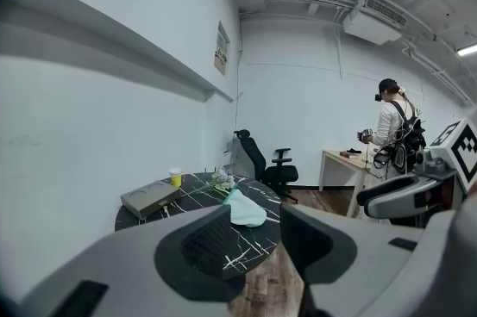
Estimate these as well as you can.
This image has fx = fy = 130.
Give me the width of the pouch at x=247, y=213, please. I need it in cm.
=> 11.3
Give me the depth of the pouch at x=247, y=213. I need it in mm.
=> 460
